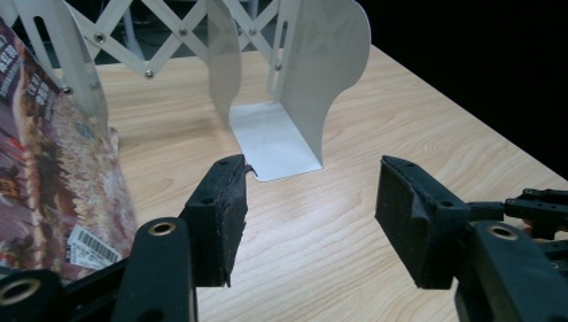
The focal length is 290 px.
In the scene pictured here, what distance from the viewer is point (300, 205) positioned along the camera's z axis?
30.5cm

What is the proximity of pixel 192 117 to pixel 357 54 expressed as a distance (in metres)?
0.21

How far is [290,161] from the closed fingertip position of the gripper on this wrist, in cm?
23.4

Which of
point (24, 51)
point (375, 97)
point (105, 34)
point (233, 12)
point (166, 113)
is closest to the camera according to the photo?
point (24, 51)

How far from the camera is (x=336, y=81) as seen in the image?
0.30m

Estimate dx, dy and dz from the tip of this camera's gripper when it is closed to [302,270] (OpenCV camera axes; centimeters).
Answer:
(0.6, 9.4, 14.5)

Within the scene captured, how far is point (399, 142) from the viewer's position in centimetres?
41.5

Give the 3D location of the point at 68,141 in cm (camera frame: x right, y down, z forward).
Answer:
(-17.9, -1.7, 24.0)

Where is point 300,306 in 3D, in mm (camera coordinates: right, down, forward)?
(13, 117, 235)

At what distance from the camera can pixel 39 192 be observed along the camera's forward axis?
0.589 ft

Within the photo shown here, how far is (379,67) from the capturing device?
57.8 centimetres

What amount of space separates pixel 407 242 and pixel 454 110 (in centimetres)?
52.1

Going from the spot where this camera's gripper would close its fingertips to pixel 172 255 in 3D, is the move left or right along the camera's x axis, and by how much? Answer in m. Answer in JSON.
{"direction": "left", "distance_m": 0.033}

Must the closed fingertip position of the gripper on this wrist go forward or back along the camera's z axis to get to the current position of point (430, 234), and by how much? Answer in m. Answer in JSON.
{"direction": "back", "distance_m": 0.041}

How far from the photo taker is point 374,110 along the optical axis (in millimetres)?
461

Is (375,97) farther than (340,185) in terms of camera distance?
Yes

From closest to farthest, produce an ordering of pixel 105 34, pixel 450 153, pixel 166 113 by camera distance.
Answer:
pixel 105 34, pixel 166 113, pixel 450 153

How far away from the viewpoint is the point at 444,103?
20.53 inches

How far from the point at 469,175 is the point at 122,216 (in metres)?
0.42

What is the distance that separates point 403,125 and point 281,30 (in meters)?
0.24

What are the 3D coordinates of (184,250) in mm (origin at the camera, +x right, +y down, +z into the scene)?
(-21, 18, 60)

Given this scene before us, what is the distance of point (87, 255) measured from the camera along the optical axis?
0.605 ft

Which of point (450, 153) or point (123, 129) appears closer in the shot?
point (123, 129)

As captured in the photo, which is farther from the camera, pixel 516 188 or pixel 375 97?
pixel 375 97

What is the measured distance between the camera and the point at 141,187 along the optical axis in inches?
11.14

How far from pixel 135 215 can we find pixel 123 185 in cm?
3.5

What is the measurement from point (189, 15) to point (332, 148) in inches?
8.80
